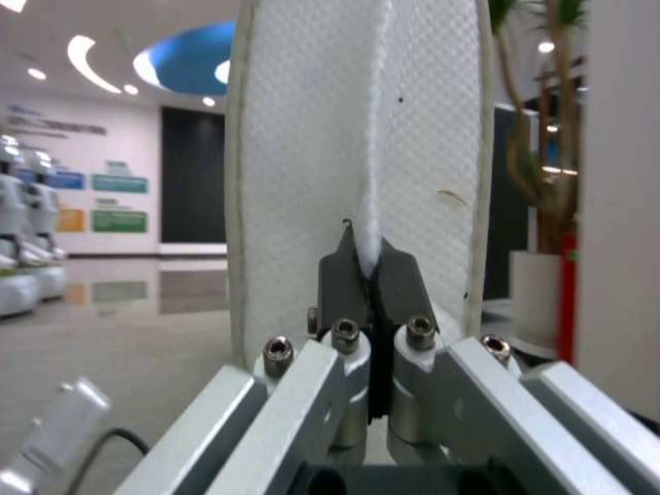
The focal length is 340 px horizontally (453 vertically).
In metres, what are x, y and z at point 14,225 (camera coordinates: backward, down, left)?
(-2.409, -0.124, 2.338)

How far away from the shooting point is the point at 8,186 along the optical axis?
93.30 inches

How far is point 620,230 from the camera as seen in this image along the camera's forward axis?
4.191 ft

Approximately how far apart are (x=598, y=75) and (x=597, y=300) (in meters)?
0.70

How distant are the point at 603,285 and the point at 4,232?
363.0 centimetres

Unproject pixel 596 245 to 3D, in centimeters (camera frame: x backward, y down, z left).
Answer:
(-135.4, -0.8, -110.7)

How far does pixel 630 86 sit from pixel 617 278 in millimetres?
559

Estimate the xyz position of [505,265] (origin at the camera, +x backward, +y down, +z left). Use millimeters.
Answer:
(-2598, 104, -1390)

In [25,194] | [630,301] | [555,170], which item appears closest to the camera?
[630,301]

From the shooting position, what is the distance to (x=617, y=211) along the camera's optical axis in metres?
1.28

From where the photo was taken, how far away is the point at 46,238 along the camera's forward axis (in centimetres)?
286.7

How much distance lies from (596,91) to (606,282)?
1.957ft

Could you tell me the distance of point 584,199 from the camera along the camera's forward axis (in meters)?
1.39

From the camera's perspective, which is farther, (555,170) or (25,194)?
(25,194)

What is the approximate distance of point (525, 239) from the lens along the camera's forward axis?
8.826ft

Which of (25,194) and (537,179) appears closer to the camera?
(537,179)

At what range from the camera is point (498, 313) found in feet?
9.27

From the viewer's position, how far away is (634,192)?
1.24 meters

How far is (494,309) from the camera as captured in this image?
2.83m

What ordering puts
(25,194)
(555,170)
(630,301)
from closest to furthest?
(630,301)
(555,170)
(25,194)

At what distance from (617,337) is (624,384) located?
0.14 m

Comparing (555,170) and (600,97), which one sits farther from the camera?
(555,170)

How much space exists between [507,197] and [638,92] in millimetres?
1348
